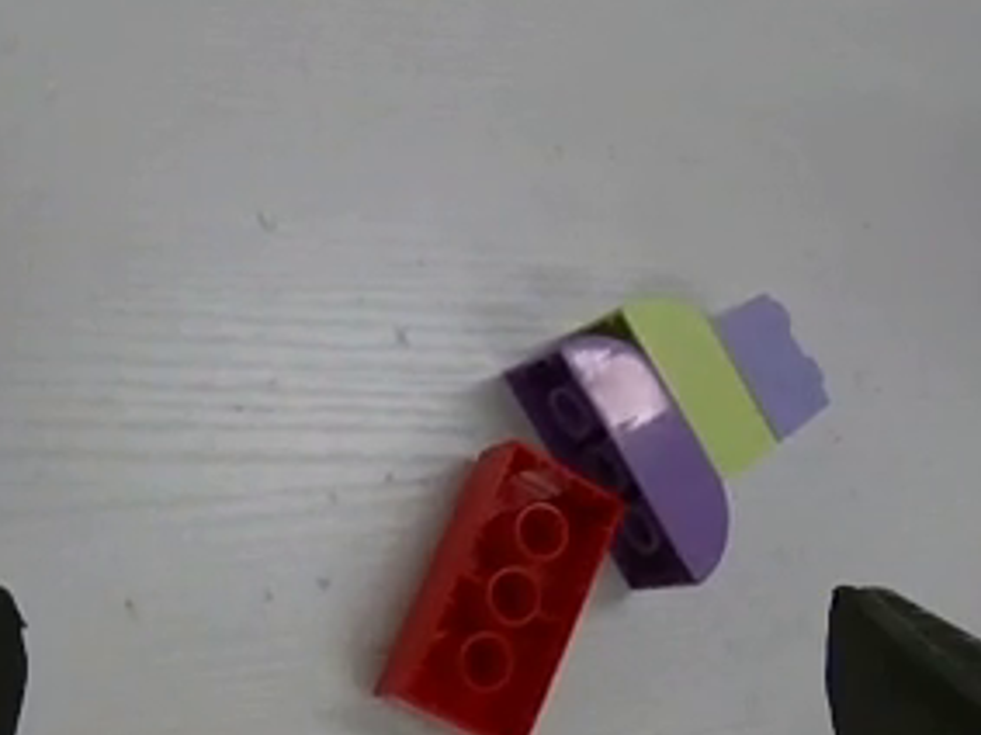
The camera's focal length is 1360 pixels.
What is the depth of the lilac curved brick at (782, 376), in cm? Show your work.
Physical span ≈ 3.2 cm
Edges: (742, 305), (807, 420)
Apparent span = √((807 - 742)² + (420 - 305)²) = 132 px
Distance = focal length × physical span / apparent span = 1360 × 3.2 / 132 = 33.0 cm
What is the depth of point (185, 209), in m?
0.307
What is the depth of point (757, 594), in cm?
35.1
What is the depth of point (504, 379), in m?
0.331
